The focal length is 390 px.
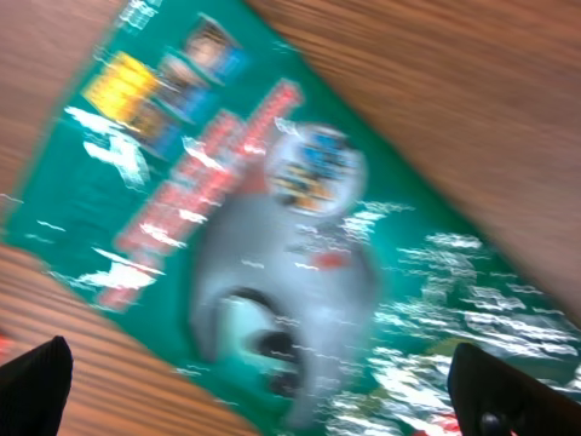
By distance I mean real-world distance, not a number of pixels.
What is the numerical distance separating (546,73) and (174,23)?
132 mm

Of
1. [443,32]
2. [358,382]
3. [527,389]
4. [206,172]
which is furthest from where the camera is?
[358,382]

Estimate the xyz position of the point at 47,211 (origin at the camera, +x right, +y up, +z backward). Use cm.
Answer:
(-10.9, 0.3, -16.8)

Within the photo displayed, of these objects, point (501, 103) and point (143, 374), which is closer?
point (501, 103)

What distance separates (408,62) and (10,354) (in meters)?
0.235

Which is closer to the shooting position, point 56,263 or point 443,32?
point 443,32

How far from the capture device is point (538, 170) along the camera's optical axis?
0.151m

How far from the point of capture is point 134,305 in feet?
0.592

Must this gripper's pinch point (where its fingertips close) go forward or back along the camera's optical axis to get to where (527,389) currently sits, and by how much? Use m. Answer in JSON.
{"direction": "back", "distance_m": 0.022}

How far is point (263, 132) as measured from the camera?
0.498 feet

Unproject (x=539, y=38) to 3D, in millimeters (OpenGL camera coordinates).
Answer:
(83, 60, -137)

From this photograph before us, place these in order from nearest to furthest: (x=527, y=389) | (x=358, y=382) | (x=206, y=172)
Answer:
(x=527, y=389)
(x=206, y=172)
(x=358, y=382)

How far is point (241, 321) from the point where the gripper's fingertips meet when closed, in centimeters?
8.7

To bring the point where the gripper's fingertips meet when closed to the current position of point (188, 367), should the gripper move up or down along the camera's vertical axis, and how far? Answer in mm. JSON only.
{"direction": "down", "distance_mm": 39}

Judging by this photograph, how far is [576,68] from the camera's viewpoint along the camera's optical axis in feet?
0.458

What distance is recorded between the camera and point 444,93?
5.68 inches

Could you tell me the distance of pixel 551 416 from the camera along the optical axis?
67 millimetres

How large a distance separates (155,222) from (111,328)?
6.3 centimetres

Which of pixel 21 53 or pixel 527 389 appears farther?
pixel 21 53

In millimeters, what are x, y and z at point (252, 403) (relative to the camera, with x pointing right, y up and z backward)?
(-19, -92, -194)

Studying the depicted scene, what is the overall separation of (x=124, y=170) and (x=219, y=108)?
1.93 inches

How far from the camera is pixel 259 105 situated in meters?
0.149

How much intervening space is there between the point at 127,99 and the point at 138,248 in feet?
0.210

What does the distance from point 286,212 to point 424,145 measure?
0.058 metres

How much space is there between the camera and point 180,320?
0.181m

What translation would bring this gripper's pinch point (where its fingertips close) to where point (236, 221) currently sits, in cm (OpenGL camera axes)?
(-1.5, 3.3, -7.0)

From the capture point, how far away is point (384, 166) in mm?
153
